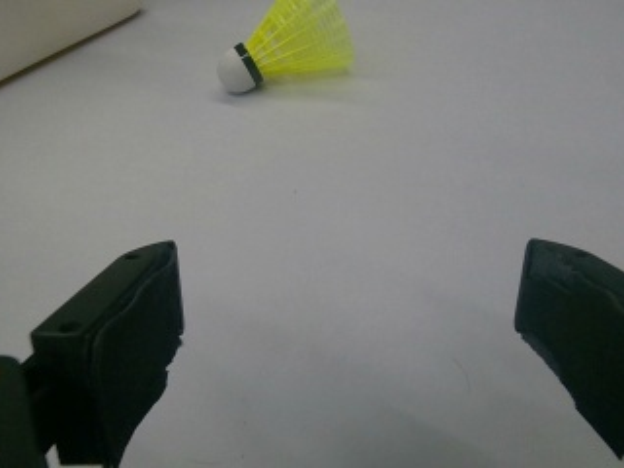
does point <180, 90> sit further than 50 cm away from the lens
No
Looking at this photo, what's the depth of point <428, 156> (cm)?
~21.2 cm
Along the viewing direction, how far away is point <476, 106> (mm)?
~242 mm
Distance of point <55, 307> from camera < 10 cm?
No
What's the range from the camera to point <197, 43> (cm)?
~34.4 cm
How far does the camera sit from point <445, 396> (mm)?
~129 mm
